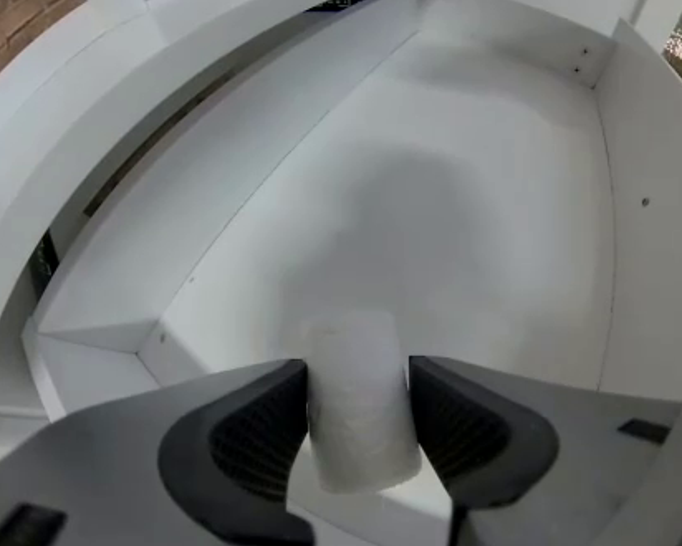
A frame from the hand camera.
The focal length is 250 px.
Would you say the point at <278, 240> sits under 40 centimeters away from the camera?
A) No
B) Yes
B) Yes
how far away is the point at <461, 105> from the drawer at pixel <489, 191>
A) 17 centimeters
B) 10 centimeters
C) 7 centimeters
B) 10 centimeters
What's the distance from my viewpoint to the drawer at pixel <489, 191>?
A) 12 centimeters
B) 16 centimeters
C) 8 centimeters
D) 23 centimeters
B) 16 centimeters
How far from the camera would you say the point at <272, 396> is?
A) 9 centimeters
B) 2 centimeters
C) 4 centimeters
D) 6 centimeters
A) 9 centimeters
Checking: how far is the point at <461, 105> from my camera right now?
A) 19 centimeters
B) 169 centimeters
C) 82 centimeters
D) 39 centimeters
A) 19 centimeters
what is distance of the point at <426, 268> to the camera
A) 10 centimeters
B) 16 centimeters
B) 16 centimeters
